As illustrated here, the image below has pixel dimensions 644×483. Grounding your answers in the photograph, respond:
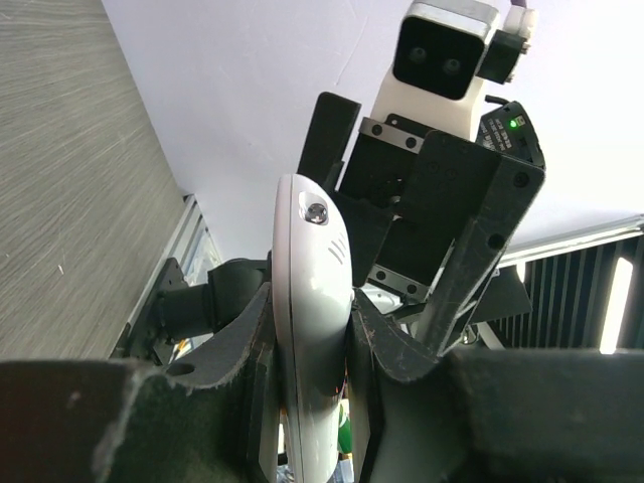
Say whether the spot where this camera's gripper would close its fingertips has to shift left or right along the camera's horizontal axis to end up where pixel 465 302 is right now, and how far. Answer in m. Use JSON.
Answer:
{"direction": "right", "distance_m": 0.068}

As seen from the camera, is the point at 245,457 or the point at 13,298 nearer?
the point at 245,457

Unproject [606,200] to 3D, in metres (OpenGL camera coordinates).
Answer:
(0.615, 0.093, -0.848)

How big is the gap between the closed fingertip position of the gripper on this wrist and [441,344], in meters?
0.064

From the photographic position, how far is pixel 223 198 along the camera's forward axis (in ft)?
2.455

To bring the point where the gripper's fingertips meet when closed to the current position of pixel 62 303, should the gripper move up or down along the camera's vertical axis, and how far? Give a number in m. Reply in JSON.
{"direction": "down", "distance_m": 0.032}

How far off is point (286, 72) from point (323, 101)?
0.488 metres

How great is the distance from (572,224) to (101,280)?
3.021ft

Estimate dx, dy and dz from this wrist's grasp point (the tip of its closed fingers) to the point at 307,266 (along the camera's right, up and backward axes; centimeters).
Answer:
(0.0, 1.3, 5.8)

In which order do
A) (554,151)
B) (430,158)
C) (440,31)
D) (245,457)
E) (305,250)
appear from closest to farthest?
(245,457) < (305,250) < (440,31) < (430,158) < (554,151)

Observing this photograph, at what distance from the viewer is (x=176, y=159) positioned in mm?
694

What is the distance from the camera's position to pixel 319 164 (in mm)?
202

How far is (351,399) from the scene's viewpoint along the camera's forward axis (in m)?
0.111

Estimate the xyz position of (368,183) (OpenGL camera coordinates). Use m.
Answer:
(0.027, 0.035, -0.232)

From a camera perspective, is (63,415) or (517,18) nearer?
(63,415)

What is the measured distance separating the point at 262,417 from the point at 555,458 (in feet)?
0.210

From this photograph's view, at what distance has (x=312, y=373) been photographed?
10.0cm

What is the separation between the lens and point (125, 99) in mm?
545

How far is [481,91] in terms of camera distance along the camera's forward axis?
204 mm

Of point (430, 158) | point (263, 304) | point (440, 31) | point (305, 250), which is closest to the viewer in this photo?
point (305, 250)

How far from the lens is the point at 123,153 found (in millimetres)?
502

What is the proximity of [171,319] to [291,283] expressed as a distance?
42.0 centimetres

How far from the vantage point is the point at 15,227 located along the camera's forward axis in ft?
0.970

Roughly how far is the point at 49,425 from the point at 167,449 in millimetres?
17

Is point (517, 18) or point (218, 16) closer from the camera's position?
point (517, 18)

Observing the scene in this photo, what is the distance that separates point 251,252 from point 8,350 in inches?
22.17

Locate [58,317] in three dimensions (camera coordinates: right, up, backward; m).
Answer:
(-0.216, -0.060, -0.320)
